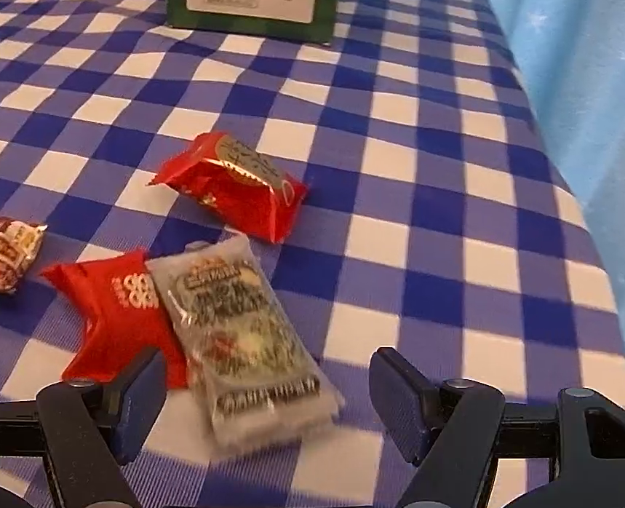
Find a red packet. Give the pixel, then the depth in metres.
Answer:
(116,311), 0.183 metres

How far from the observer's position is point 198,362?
0.18 meters

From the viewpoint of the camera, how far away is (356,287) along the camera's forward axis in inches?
9.19

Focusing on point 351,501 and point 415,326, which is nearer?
point 351,501

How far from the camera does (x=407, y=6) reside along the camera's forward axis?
46.5cm

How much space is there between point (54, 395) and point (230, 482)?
101mm

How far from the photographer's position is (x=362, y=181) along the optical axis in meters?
0.28

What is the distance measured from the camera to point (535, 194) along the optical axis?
0.29 metres

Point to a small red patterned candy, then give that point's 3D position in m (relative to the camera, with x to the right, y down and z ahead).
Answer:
[1, 258], at (-0.128, 0.003, 0.200)

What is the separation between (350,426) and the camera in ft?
0.62

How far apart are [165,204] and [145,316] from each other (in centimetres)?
8.0

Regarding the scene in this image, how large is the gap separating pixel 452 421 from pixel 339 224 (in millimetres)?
179

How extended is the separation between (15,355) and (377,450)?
0.464ft

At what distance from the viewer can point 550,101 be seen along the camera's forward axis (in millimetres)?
665

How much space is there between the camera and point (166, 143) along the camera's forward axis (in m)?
0.28

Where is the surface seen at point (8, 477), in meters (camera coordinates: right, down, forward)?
(-0.097, 0.074, 0.147)

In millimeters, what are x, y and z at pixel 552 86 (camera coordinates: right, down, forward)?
(323, -217, 653)

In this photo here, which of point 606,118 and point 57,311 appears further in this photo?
point 606,118

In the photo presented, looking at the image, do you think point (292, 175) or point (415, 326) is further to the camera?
point (292, 175)

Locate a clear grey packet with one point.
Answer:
(244, 340)
